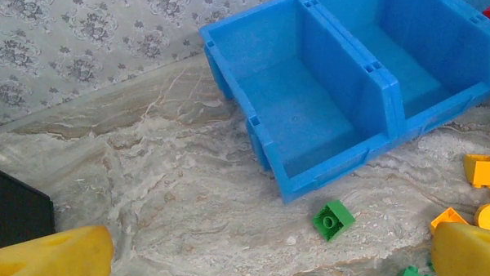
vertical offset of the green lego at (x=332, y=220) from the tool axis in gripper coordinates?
down: 18.1 cm

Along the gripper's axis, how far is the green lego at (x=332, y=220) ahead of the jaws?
20.8 cm

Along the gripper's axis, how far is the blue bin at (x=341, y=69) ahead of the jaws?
33.0 cm

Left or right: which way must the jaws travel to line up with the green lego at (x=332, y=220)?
right

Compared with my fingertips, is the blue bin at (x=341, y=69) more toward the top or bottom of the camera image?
top

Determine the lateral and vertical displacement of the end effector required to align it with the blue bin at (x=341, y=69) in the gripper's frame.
right: 9.2 cm / down: 4.3 cm

